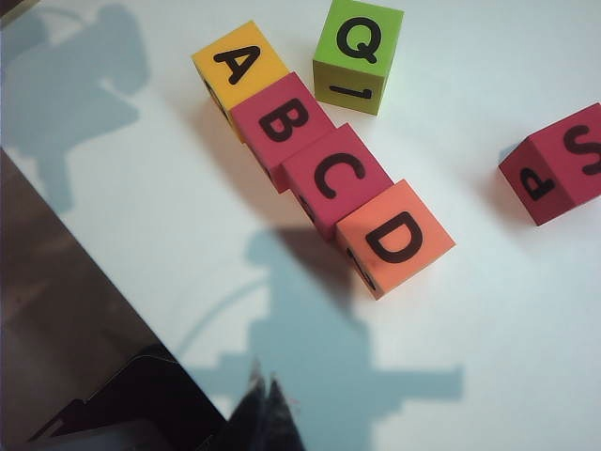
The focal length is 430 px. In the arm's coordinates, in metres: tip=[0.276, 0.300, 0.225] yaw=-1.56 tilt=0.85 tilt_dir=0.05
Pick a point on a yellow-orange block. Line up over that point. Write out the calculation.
Yellow-orange block: at (238, 65)
Spot straight below the gripper: (309, 367)
Gap right in the image ≈ -0.047 m
Gap up in the image ≈ 0.192 m
Image right, in the arm's axes = (cos(yaw), sin(yaw)) = (cos(-1.56), sin(-1.56)) = (0.011, -1.000)
Image up, in the arm's axes = (-sin(yaw), cos(yaw)) = (1.000, 0.011)
Move = gap right * image right + gap up * image up = -0.047 * (0.011, -1.000) + 0.192 * (1.000, 0.011) = (0.191, 0.049) m
New position = tip + move = (0.276, 0.300) + (0.191, 0.049) = (0.467, 0.349) m
Length of the move = sqrt(0.191^2 + 0.049^2) = 0.197 m
Lined up to begin with (within 0.02 m)? 0.197 >= 0.02, so no
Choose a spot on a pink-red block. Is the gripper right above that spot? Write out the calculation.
Pink-red block: at (551, 171)
Spot straight below the gripper: (309, 367)
Gap right in the image ≈ 0.143 m
Gap up in the image ≈ 0.114 m
Image right, in the arm's axes = (cos(yaw), sin(yaw)) = (cos(-1.56), sin(-1.56)) = (0.011, -1.000)
Image up, in the arm's axes = (-sin(yaw), cos(yaw)) = (1.000, 0.011)
Move = gap right * image right + gap up * image up = 0.143 * (0.011, -1.000) + 0.114 * (1.000, 0.011) = (0.116, -0.142) m
New position = tip + move = (0.276, 0.300) + (0.116, -0.142) = (0.392, 0.158) m
Length of the move = sqrt(0.116^2 + (-0.142)^2) = 0.183 m
Lined up (within 0.02 m)? 0.183 >= 0.02, so no
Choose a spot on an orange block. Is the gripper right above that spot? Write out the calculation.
Orange block: at (391, 239)
Spot straight below the gripper: (309, 367)
Gap right in the image ≈ 0.049 m
Gap up in the image ≈ 0.073 m
Image right, in the arm's axes = (cos(yaw), sin(yaw)) = (cos(-1.56), sin(-1.56)) = (0.011, -1.000)
Image up, in the arm's axes = (-sin(yaw), cos(yaw)) = (1.000, 0.011)
Move = gap right * image right + gap up * image up = 0.049 * (0.011, -1.000) + 0.073 * (1.000, 0.011) = (0.074, -0.048) m
New position = tip + move = (0.276, 0.300) + (0.074, -0.048) = (0.350, 0.252) m
Length of the move = sqrt(0.074^2 + (-0.048)^2) = 0.088 m
Lined up (within 0.02 m)? 0.088 >= 0.02, so no
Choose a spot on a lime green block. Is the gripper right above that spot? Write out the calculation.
Lime green block: at (353, 56)
Spot straight below the gripper: (309, 367)
Gap right in the image ≈ 0.028 m
Gap up in the image ≈ 0.196 m
Image right, in the arm's axes = (cos(yaw), sin(yaw)) = (cos(-1.56), sin(-1.56)) = (0.011, -1.000)
Image up, in the arm's axes = (-sin(yaw), cos(yaw)) = (1.000, 0.011)
Move = gap right * image right + gap up * image up = 0.028 * (0.011, -1.000) + 0.196 * (1.000, 0.011) = (0.196, -0.026) m
New position = tip + move = (0.276, 0.300) + (0.196, -0.026) = (0.472, 0.274) m
Length of the move = sqrt(0.196^2 + (-0.026)^2) = 0.198 m
Lined up (within 0.02 m)? 0.198 >= 0.02, so no
